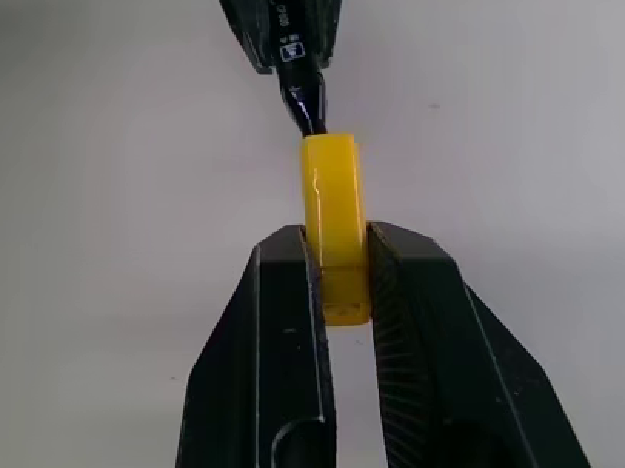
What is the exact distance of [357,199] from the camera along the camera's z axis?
0.331 feet

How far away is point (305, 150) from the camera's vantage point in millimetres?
105

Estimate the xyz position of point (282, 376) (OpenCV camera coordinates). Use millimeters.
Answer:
(-3, 15, 64)

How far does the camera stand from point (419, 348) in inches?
2.72

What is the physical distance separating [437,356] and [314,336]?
1.3 centimetres

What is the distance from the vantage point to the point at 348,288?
97mm

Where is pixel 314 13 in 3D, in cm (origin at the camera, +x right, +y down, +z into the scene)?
(0.0, -5.1, 13.8)

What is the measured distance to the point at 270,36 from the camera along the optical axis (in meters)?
0.14

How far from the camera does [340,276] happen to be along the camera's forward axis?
9.7cm

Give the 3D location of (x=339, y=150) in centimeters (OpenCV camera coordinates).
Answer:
(0.4, -1.4, 10.5)

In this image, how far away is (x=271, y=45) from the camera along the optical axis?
139mm

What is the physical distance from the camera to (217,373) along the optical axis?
6.6 cm

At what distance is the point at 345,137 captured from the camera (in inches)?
4.19
